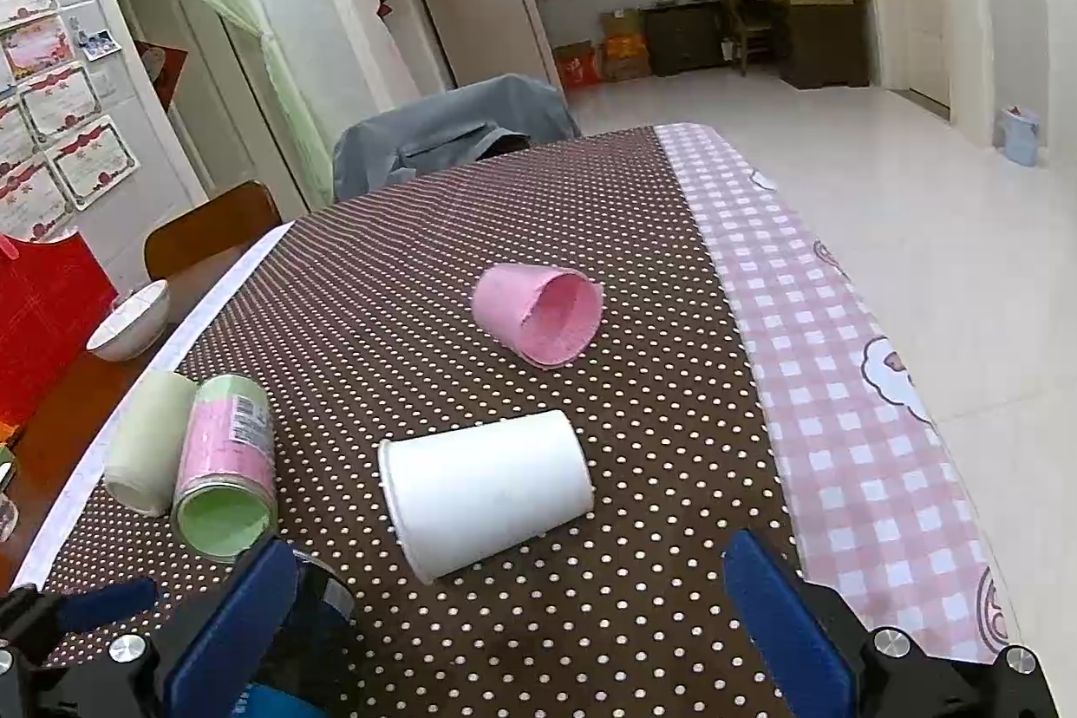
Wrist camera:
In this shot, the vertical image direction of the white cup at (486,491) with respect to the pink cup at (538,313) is down.
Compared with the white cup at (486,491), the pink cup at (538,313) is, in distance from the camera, farther.
